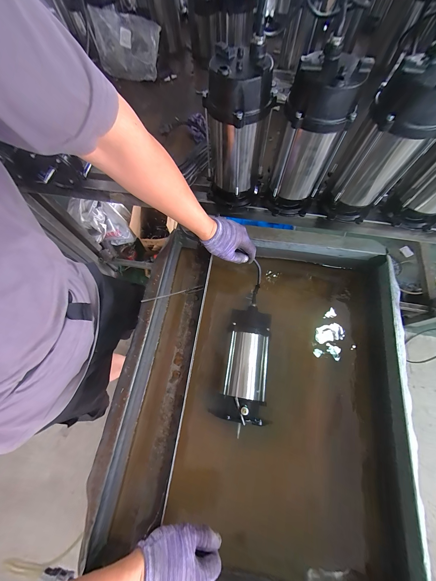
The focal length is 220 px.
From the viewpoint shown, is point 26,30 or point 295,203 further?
point 295,203

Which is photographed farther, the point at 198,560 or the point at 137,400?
the point at 137,400

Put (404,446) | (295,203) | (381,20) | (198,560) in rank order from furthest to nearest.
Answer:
(381,20) > (295,203) > (404,446) > (198,560)

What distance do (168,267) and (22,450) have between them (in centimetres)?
136.1

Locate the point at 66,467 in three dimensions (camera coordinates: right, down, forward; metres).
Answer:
(-0.760, 0.888, 1.083)

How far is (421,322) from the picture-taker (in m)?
1.18

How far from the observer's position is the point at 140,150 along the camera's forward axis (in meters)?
0.28

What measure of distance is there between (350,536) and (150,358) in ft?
1.80

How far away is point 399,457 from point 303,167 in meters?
0.61

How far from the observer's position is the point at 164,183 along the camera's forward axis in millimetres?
338

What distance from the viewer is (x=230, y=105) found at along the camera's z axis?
392 millimetres

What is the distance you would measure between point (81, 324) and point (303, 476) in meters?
0.58

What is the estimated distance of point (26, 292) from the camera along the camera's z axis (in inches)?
11.31

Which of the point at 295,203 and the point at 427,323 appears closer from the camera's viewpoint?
the point at 295,203

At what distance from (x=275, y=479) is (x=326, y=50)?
85.4 centimetres

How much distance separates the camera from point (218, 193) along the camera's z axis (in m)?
0.59

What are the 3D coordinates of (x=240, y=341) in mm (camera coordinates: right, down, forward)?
(60, 138, 583)

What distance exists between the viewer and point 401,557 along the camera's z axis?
1.262ft

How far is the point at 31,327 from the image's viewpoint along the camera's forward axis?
292mm

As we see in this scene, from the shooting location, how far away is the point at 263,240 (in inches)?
22.73

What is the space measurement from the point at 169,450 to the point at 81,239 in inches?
43.65

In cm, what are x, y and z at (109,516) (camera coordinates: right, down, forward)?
(-21.2, 44.3, 42.2)

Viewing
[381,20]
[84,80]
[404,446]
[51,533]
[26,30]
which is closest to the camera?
[26,30]
